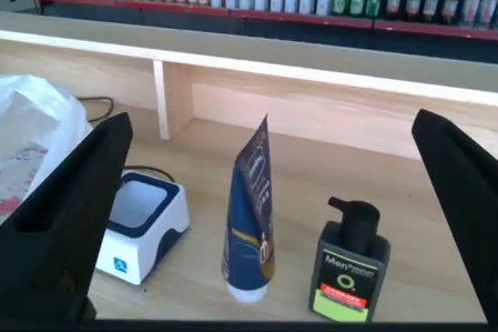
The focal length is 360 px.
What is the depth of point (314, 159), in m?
0.65
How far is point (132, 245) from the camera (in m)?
0.39
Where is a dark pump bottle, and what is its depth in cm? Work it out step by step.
Location: (352, 250)
Edges: (316, 255), (385, 267)
Size in the image = sqrt((385 - 316)^2 + (267 - 255)^2) = 70 px
Actual size ≈ 6.3 cm
Depth = focal length * actual size / size in the image = 360 * 6.3 / 70 = 32.4 cm
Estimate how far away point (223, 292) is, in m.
0.41
